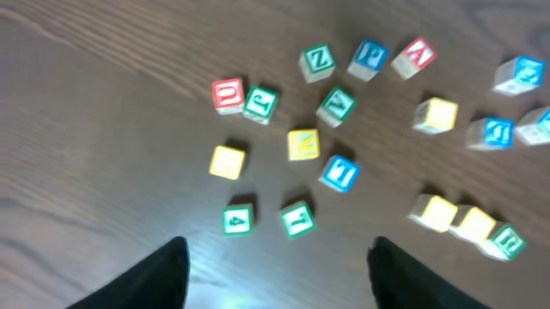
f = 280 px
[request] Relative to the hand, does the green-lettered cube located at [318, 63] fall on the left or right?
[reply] right
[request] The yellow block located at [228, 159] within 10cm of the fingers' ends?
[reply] nope
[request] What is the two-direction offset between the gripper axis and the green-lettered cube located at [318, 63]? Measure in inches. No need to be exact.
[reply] 2in to the right / 1in up
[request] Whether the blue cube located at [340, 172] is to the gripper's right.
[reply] yep
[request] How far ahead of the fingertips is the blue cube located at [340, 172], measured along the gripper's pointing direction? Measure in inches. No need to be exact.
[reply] ~7in
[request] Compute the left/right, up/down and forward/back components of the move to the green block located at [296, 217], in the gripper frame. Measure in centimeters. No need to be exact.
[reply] 2cm to the right / 12cm down / 16cm forward
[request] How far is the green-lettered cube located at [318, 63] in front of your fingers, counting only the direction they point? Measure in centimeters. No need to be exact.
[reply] ~25cm
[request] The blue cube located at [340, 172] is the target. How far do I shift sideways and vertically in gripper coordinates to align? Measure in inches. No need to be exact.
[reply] 3in to the right / 3in down
